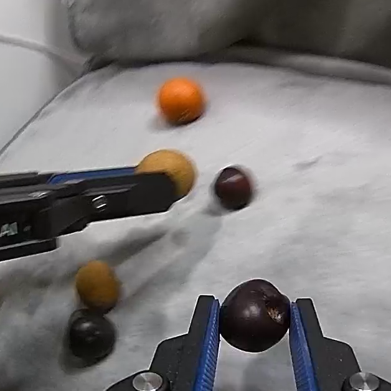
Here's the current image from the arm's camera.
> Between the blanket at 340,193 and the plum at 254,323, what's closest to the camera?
The plum
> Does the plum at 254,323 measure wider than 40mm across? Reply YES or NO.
NO
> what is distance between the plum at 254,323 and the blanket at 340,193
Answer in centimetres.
11.3cm
